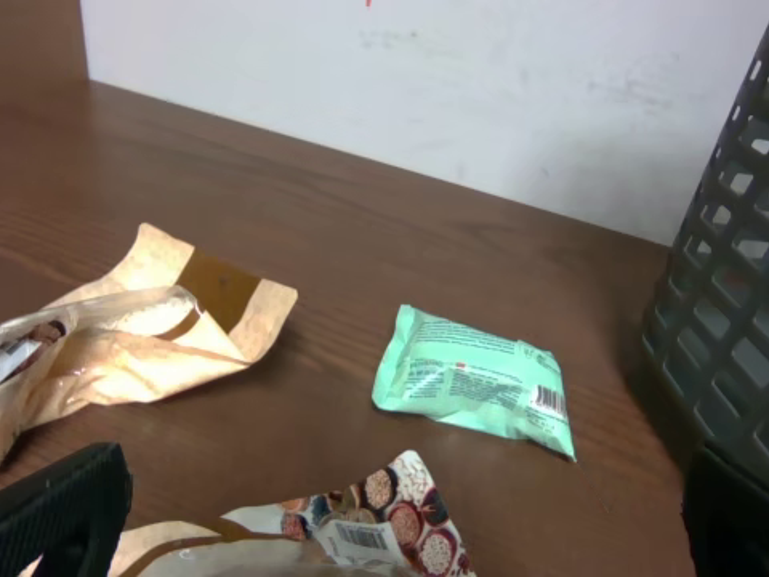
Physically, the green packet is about 10.9 cm in length.
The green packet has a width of 5.7 cm.
